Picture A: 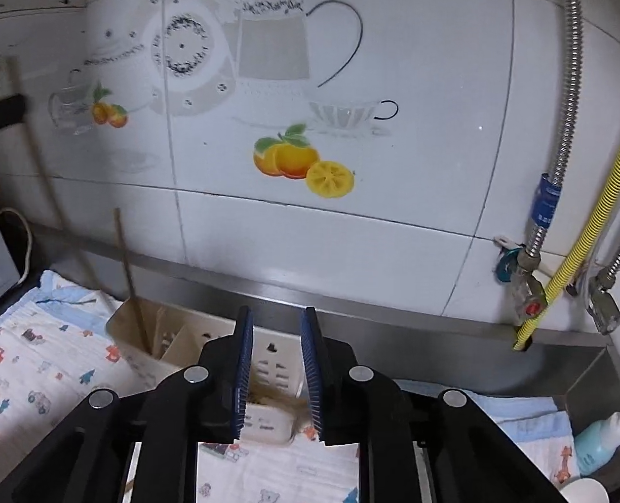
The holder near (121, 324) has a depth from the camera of 271 millimeters.
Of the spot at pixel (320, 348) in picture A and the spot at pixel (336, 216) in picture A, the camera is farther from the spot at pixel (336, 216) in picture A.
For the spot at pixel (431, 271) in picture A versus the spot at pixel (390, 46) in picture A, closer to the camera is the spot at pixel (390, 46) in picture A.
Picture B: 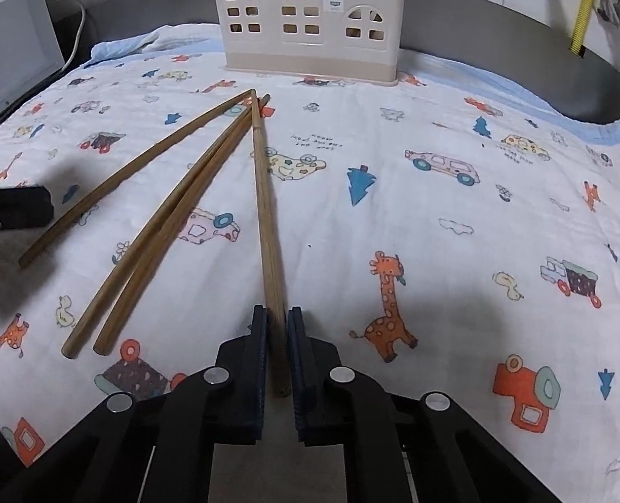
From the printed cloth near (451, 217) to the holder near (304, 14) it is 227 millimeters.
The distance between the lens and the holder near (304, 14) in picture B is 231 millimeters.
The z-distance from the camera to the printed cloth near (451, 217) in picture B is 169 millimeters.
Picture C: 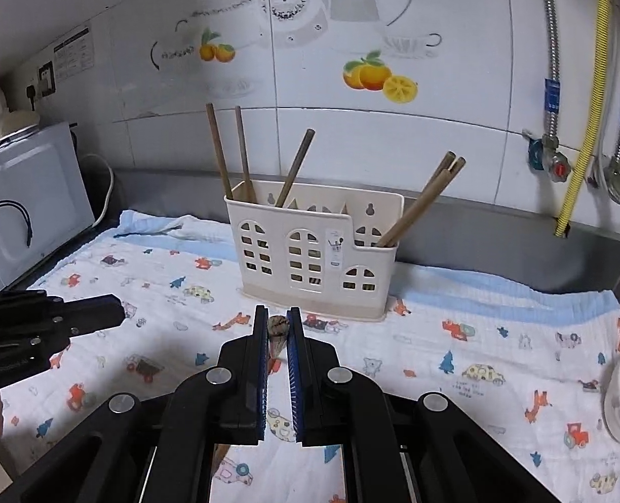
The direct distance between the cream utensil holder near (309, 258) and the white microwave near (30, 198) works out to 525 millimeters.
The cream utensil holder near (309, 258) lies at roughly 340 millimeters from the camera.
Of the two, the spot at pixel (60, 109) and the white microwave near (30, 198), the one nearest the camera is the white microwave near (30, 198).
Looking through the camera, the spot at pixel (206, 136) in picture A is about 289 millimeters away.
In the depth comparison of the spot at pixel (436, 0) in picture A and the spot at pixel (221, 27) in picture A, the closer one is the spot at pixel (436, 0) in picture A.
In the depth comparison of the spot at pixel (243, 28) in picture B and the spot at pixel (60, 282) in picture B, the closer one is the spot at pixel (60, 282) in picture B.
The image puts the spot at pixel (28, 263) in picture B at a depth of 138 millimeters.
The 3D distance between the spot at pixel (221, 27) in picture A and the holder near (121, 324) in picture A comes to 310 millimeters.
